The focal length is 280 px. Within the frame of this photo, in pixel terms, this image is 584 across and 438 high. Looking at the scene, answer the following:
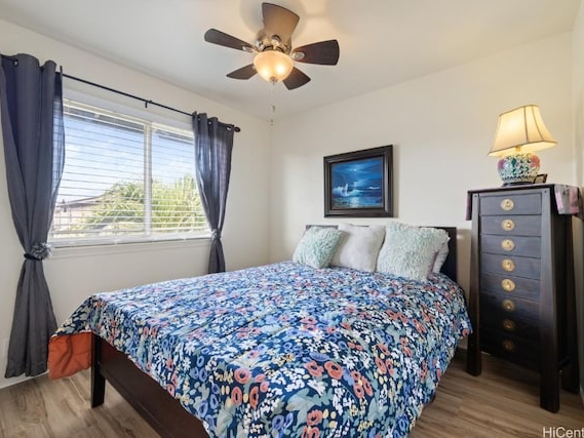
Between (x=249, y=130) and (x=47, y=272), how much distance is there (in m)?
2.55

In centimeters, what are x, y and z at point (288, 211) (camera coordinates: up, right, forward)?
(9, -3, 374)

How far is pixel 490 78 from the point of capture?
7.50ft

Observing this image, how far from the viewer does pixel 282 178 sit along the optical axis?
150 inches

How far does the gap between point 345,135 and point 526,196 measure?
1879 millimetres

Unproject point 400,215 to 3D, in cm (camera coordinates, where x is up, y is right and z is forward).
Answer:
(3, 109, 278)

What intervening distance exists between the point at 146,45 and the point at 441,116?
258 cm

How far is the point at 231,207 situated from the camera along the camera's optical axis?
3.50 m

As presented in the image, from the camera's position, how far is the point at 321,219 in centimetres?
342

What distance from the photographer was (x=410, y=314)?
1.48 m

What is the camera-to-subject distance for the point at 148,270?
275 centimetres

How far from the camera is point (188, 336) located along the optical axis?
3.81ft

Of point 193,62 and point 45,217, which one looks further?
point 193,62

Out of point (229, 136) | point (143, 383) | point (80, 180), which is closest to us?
point (143, 383)

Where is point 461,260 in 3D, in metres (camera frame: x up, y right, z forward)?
(-0.36, 1.47, 2.41)

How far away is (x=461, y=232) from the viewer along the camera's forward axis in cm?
240

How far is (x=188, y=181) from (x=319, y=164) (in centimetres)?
153

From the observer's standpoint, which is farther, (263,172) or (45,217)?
(263,172)

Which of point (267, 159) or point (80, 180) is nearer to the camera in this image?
point (80, 180)

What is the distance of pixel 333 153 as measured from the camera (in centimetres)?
331

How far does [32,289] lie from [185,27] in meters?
2.16

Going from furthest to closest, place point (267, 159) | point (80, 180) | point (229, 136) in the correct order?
point (267, 159) → point (229, 136) → point (80, 180)

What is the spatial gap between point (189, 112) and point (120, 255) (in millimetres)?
1619
